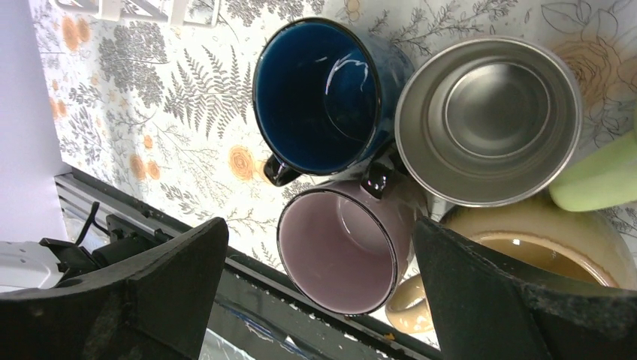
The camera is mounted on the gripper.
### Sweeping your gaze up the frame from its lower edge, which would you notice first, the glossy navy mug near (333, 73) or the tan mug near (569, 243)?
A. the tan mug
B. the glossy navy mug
A

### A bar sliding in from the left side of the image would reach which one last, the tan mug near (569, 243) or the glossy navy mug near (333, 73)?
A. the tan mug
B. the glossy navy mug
A

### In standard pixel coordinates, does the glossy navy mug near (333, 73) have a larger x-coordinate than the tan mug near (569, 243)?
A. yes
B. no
B

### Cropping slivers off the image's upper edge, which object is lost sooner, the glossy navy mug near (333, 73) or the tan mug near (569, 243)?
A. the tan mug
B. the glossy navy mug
B

